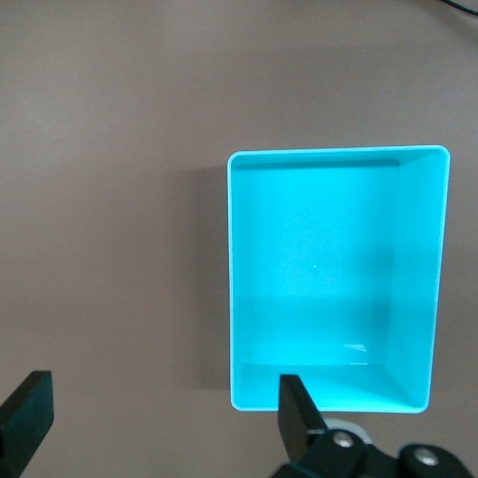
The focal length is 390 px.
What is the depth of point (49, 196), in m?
0.561
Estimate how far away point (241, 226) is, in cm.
54.6
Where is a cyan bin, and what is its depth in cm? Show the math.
Position in the image: (435, 289)
Endpoints: (229, 279), (439, 279)
Size in pixels = 439 - 229 = 210 px
True size ~ 26.2 cm
Distance from the camera = focal length * true size / size in pixels = 390 * 26.2 / 210 = 48.7 cm
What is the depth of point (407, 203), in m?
0.506
